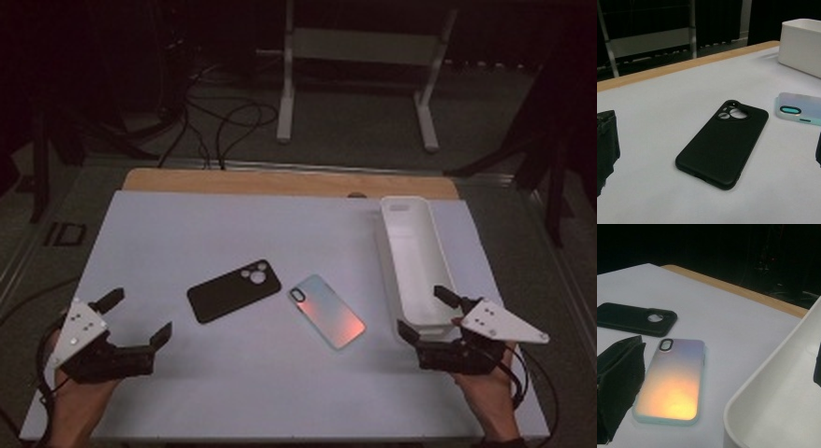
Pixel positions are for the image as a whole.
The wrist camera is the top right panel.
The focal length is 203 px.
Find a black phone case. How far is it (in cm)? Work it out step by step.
Pixel: (724, 143)
Opposite edges: (701, 129), (750, 153)
Span in the image = √((750 − 701)² + (153 − 129)²) = 55 px
Actual span ≈ 7.3 cm
Distance from the camera = focal length × actual span / span in the image = 203 × 7.3 / 55 = 26.9 cm
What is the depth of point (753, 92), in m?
0.391
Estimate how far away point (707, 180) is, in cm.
22.3
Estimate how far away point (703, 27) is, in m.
2.394
